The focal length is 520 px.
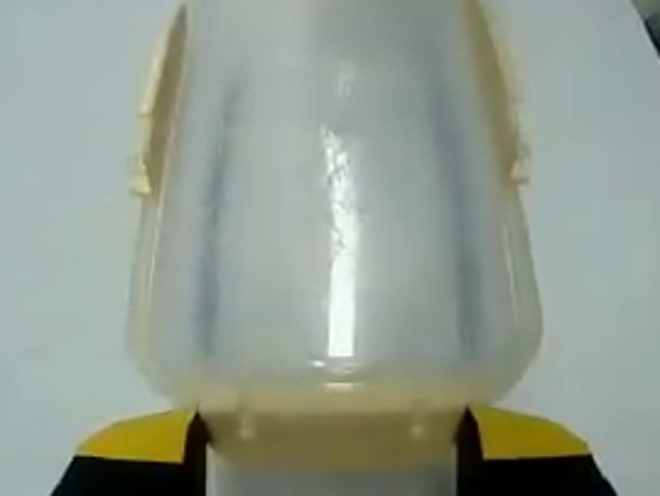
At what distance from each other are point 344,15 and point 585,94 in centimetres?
13.2

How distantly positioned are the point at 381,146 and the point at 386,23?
2.23 inches

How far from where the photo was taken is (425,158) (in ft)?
0.672

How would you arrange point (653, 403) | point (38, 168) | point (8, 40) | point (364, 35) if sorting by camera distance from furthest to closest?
point (8, 40) → point (38, 168) → point (364, 35) → point (653, 403)

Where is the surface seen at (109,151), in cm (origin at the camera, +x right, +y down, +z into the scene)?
(-11.2, -4.6, 24.2)

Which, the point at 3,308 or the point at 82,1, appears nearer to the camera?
the point at 3,308

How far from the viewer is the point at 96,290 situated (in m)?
0.214

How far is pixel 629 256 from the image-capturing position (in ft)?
0.664

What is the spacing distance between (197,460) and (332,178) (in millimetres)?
131

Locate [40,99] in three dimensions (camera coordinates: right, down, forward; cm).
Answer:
(-17.1, -8.0, 26.1)

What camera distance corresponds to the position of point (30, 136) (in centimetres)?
25.1

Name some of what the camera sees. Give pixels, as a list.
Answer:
- clear plastic food container (332, 190)

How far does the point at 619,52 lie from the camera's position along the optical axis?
0.813ft

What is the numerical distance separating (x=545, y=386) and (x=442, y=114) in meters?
0.119

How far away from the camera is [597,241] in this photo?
207mm

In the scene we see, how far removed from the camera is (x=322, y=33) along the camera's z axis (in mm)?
211

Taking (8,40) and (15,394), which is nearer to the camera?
(15,394)

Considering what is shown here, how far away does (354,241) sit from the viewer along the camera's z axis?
0.644 feet
